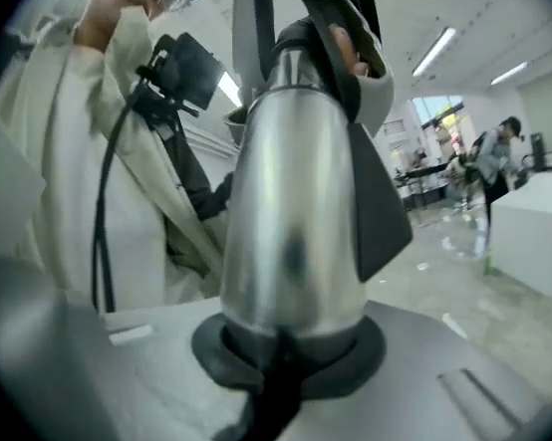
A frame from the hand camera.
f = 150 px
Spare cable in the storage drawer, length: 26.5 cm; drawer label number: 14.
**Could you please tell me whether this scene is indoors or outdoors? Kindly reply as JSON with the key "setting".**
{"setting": "indoors"}

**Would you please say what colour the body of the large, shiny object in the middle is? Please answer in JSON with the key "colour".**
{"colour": "silver"}

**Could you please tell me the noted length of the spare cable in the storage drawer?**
26.5 cm

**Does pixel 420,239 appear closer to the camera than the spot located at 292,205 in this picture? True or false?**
false

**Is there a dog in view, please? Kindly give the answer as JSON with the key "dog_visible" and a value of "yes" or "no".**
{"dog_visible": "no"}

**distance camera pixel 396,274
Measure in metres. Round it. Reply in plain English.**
It's about 1.2 m away.

